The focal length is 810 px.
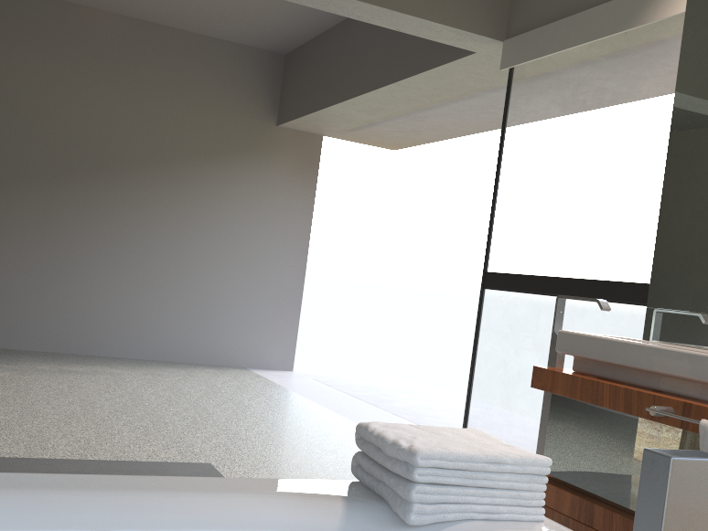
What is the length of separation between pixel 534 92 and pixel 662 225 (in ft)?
24.5

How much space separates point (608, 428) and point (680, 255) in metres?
0.79

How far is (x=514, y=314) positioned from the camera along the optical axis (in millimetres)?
6666

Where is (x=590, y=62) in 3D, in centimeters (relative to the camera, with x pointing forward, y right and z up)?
(953, 273, 235)

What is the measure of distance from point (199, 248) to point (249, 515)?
6115 millimetres

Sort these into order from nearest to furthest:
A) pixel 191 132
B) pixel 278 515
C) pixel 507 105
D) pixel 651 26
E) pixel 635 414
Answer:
pixel 278 515, pixel 635 414, pixel 507 105, pixel 191 132, pixel 651 26

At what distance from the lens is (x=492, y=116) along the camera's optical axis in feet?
20.3

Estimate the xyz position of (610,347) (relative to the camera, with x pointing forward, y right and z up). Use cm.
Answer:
(281, 88, -28)

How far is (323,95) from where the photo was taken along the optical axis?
22.0ft

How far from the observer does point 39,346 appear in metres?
6.88

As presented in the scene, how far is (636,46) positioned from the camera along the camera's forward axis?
8855mm

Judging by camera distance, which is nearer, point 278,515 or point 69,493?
point 69,493

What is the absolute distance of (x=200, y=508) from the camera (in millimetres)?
1451

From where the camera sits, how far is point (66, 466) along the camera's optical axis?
3386mm

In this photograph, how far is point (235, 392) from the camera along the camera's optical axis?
6049 mm

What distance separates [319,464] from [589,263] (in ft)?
9.71

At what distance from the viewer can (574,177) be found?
631 centimetres

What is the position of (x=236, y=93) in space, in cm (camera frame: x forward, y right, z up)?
(754, -109, 160)

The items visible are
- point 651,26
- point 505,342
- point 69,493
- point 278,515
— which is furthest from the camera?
point 651,26

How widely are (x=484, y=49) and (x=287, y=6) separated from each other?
2.32 m

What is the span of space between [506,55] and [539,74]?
6192mm

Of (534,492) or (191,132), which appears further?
(191,132)

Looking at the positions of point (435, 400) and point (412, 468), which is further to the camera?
point (435, 400)
